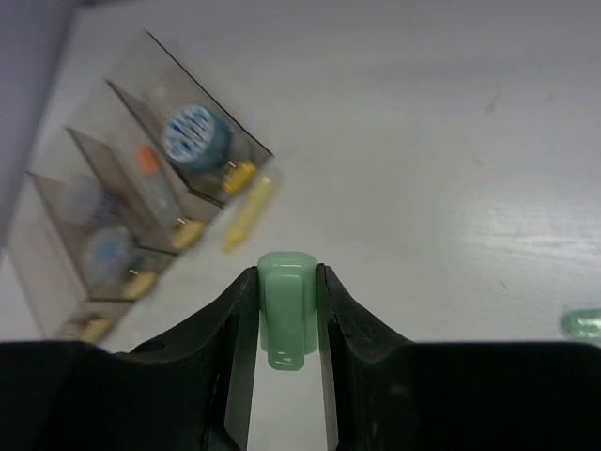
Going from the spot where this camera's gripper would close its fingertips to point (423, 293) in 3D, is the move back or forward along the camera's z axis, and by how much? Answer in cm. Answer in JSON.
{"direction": "forward", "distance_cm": 16.7}

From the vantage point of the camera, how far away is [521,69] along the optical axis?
326mm

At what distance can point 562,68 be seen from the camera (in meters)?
0.313

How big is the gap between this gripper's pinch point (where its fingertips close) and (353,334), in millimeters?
70

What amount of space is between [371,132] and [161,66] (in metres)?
0.307

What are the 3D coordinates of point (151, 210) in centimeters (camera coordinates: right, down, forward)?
(-18.5, -2.1, 45.4)

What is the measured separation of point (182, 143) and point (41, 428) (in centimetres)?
35.8

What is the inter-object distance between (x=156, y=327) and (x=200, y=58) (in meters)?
0.341

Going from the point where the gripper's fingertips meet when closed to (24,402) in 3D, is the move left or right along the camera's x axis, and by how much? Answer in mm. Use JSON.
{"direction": "left", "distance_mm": 19}

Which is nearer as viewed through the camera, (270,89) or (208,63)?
(270,89)

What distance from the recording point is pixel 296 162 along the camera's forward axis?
392 mm

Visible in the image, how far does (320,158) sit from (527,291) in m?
0.220

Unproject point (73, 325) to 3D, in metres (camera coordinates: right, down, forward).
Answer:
(-0.242, 0.103, 0.388)

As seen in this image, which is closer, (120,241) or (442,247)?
(442,247)

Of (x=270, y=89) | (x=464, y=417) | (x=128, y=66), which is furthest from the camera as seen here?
(x=128, y=66)

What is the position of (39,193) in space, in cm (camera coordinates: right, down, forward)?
(-32.6, -4.3, 45.5)

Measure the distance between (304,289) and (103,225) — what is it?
0.400 m

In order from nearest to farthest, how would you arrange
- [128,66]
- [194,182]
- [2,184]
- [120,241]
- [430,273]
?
[430,273] < [194,182] < [120,241] < [128,66] < [2,184]

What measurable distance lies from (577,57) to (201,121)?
0.336m

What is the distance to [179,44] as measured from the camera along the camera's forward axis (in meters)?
0.505

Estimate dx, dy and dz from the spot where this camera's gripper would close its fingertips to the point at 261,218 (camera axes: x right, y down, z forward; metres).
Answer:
(-0.038, -0.029, 0.243)

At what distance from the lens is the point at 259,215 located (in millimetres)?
393

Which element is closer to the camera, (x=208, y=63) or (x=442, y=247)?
(x=442, y=247)

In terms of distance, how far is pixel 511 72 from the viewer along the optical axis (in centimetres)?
32.8

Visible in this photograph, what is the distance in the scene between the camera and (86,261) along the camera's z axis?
1.314ft

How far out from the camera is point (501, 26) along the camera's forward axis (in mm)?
341

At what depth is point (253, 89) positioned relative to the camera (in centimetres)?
43.7
